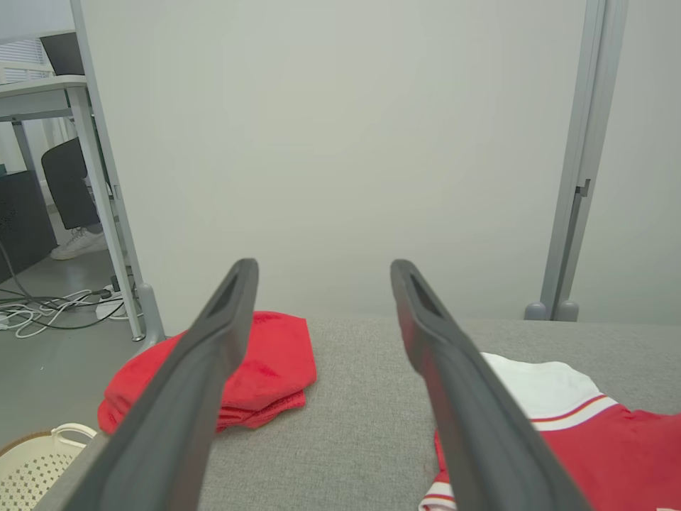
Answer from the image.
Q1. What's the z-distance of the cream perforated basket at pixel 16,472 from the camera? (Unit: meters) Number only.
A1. 0.581

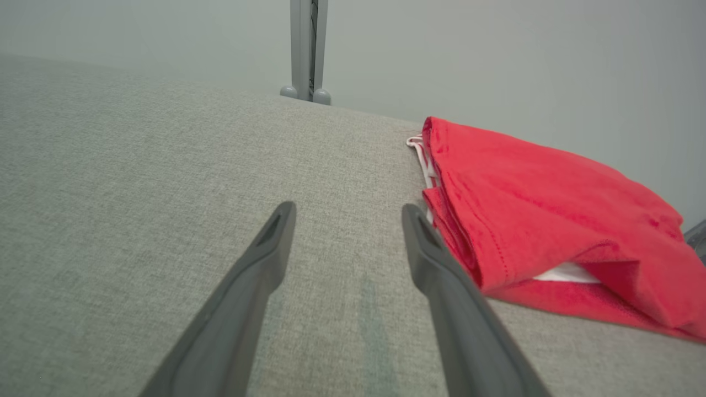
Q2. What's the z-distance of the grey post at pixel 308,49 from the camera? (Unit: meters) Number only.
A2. 0.528

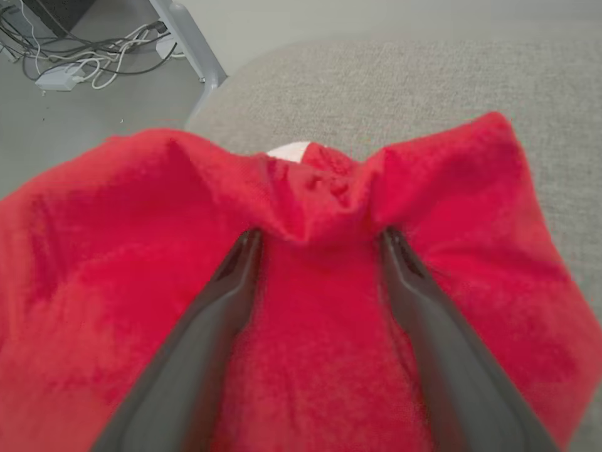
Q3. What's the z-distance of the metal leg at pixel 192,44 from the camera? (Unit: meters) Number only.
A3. 0.665

